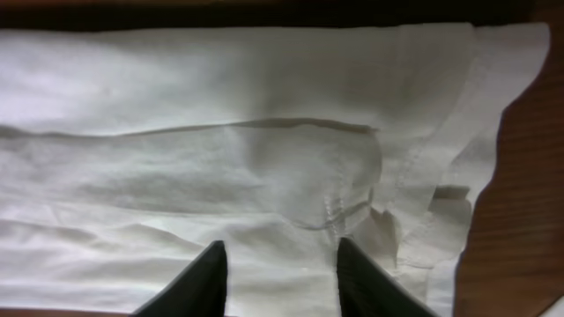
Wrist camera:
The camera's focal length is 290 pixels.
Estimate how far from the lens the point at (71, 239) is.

15.2 cm

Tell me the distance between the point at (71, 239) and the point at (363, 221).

15.1 cm

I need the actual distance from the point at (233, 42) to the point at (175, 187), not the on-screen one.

6.1 cm

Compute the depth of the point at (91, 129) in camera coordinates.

10.8 cm

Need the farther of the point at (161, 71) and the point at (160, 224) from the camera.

the point at (160, 224)

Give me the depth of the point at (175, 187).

11.4 cm

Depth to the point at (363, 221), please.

11.2 cm

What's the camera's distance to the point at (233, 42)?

8.3 cm

